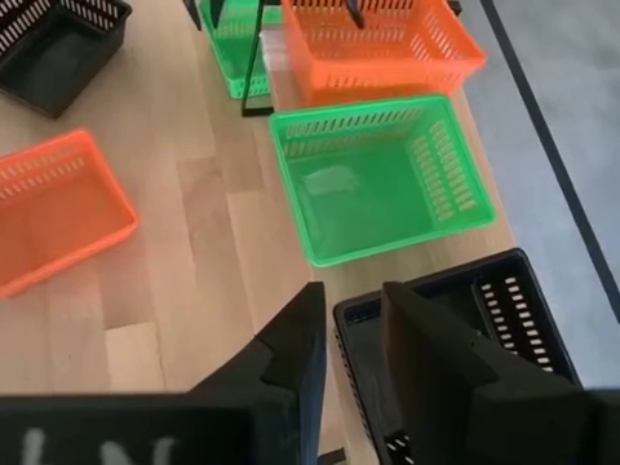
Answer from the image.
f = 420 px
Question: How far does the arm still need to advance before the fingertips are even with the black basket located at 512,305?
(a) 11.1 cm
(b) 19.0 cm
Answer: (b)

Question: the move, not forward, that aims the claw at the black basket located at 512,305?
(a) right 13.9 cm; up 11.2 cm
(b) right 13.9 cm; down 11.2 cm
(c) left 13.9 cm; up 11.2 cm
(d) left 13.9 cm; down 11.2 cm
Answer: (b)

